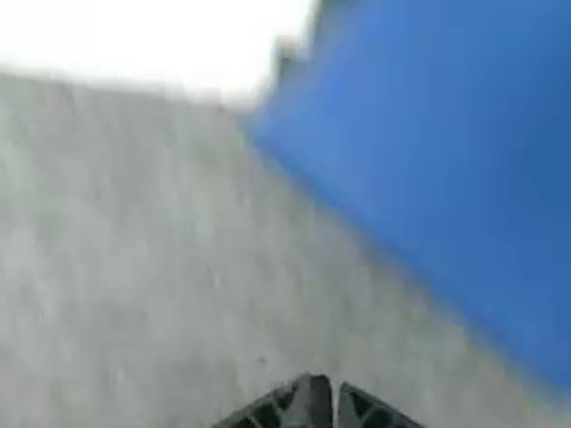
**When you look at this picture and think about how far things are from the camera, which would you say is nearer, the surface at (146, 242) or the surface at (333, 62)?
A. the surface at (146, 242) B. the surface at (333, 62)**
B.

**When you look at this picture and think about how far things are from the camera, which would you say is nearer, the surface at (270, 8) or the surface at (337, 62)?
A. the surface at (270, 8) B. the surface at (337, 62)**
B.

**When you look at this picture and think about how far things are from the camera, which would you say is nearer, the surface at (402, 71) or the surface at (203, 2)?
A. the surface at (402, 71) B. the surface at (203, 2)**
A.

**Could you tell me how far apart the surface at (350, 261) and the surface at (333, 62) really are?
A. 13.2 centimeters B. 6.7 centimeters**
B.

**Find out if the surface at (350, 261) is farther than 10 centimeters from the camera
A. No B. Yes**
B.

